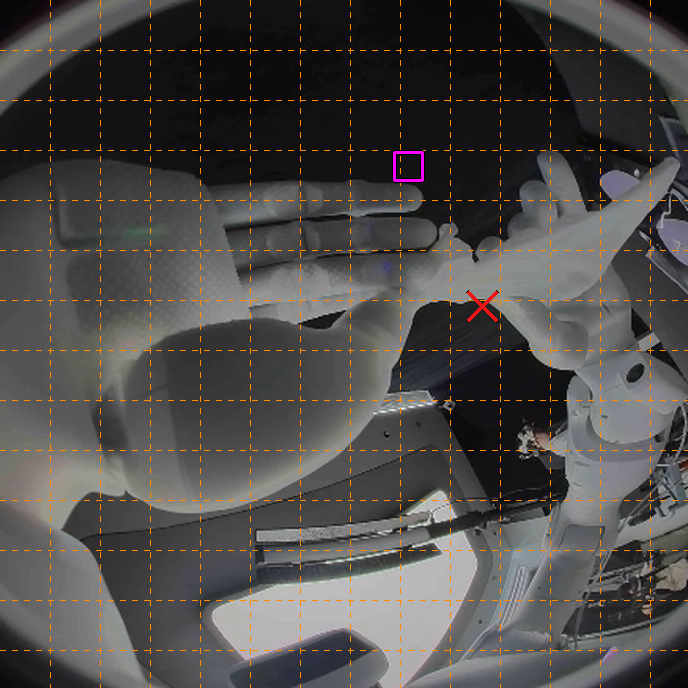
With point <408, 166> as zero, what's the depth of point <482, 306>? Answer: by 29.7 in
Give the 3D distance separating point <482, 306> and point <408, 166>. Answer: Somewhere around 37.4 in.
